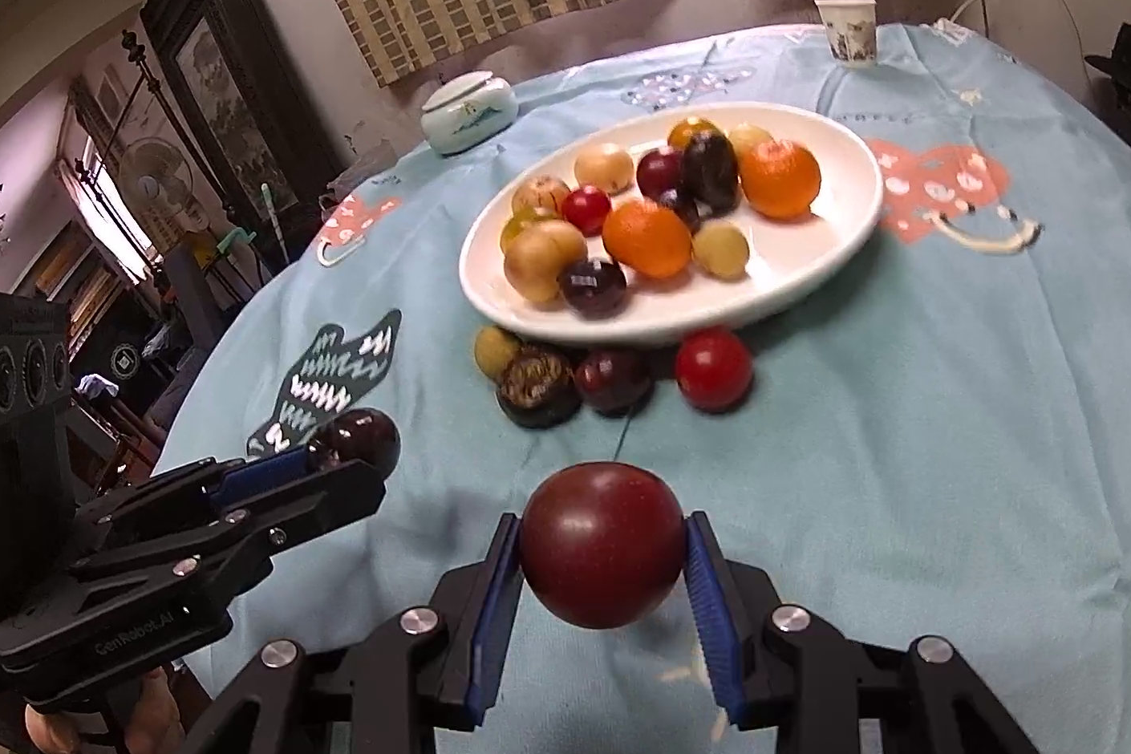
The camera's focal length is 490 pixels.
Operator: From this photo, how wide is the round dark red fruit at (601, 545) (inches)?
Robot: Something like 1.5 inches.
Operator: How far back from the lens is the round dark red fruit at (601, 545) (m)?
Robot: Close to 0.098 metres.
